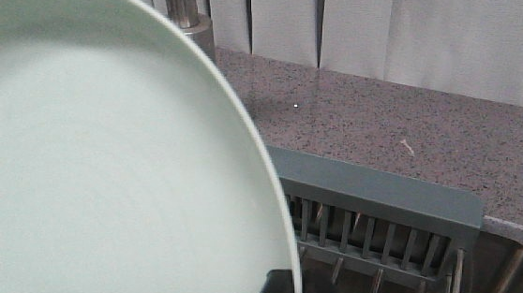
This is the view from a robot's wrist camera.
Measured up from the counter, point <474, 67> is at 3.3 cm.
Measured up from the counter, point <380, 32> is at 5.4 cm.
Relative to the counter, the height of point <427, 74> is 1.6 cm.
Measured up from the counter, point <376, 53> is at 3.1 cm.
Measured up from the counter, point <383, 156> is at 0.0 cm.
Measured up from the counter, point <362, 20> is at 6.4 cm.
